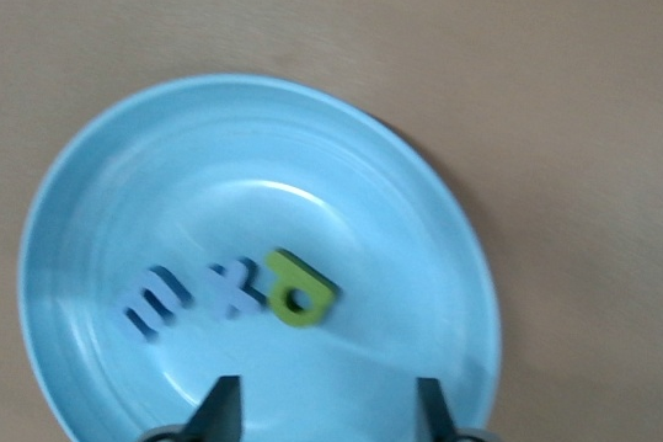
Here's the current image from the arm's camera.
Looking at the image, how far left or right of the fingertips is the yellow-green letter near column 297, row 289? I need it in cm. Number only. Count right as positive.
-1.5
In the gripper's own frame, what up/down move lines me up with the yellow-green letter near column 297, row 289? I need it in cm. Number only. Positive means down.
-3.7
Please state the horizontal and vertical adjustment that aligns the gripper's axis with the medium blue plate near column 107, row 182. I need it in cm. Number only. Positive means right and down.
[-9.3, -8.1]
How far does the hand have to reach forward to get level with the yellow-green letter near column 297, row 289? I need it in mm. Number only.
40
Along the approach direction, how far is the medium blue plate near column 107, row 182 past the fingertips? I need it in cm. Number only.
4.0
